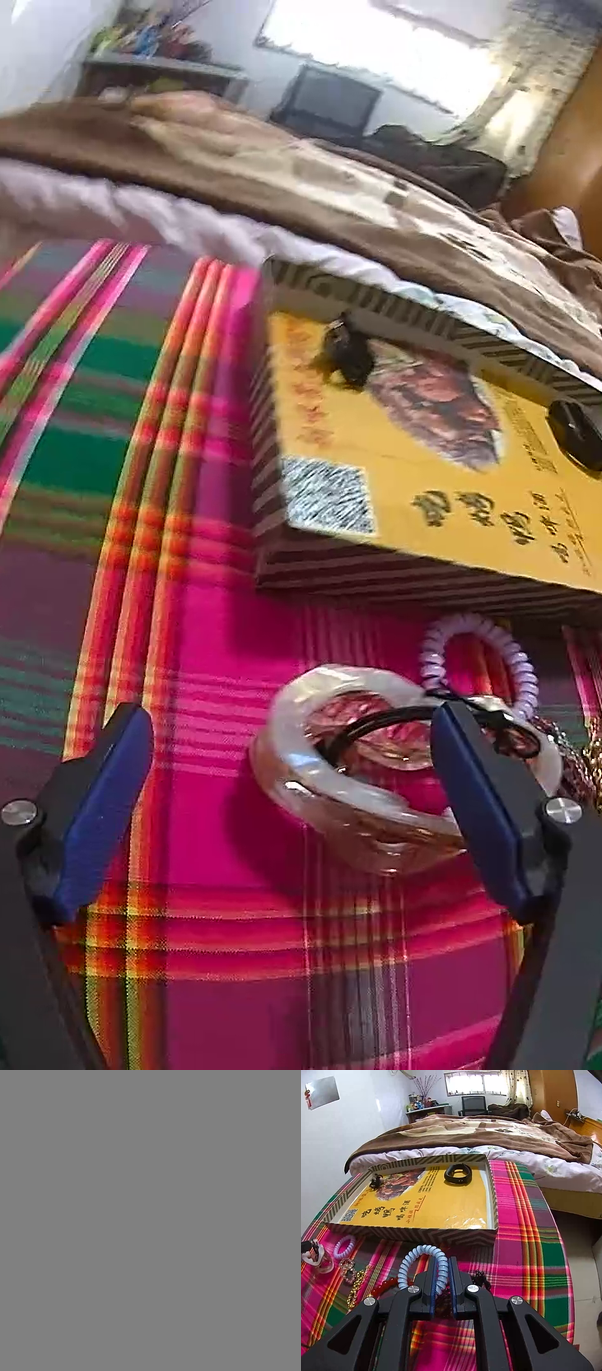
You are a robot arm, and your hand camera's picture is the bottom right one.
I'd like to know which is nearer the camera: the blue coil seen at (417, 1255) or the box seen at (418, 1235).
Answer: the blue coil
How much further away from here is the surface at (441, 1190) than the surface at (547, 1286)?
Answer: 13.7 centimeters
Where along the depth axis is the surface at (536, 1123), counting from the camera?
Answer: 123.4 centimeters
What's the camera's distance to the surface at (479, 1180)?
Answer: 28.3 centimeters
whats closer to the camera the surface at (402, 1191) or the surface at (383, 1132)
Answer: the surface at (402, 1191)
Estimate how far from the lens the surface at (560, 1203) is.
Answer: 54.1 centimeters
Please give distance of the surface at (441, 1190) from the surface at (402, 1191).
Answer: 8.4 centimeters
